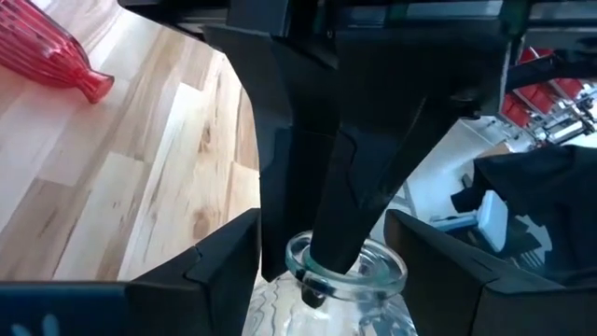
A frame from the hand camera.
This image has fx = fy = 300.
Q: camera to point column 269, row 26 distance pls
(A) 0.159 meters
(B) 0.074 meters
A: B
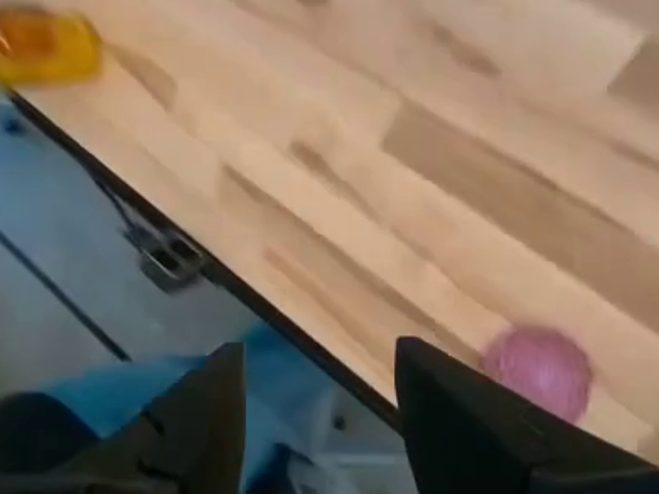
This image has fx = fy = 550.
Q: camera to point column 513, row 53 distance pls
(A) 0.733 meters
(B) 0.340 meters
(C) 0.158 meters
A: B
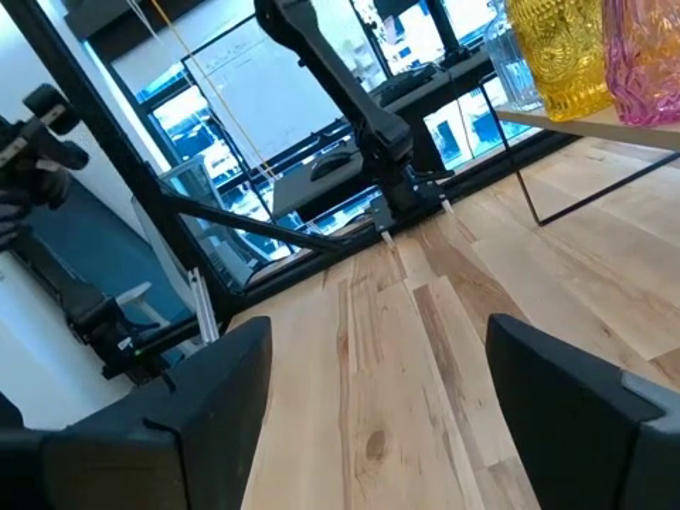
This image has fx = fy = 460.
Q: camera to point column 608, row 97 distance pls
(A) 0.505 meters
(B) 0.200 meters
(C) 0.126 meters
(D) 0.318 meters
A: D
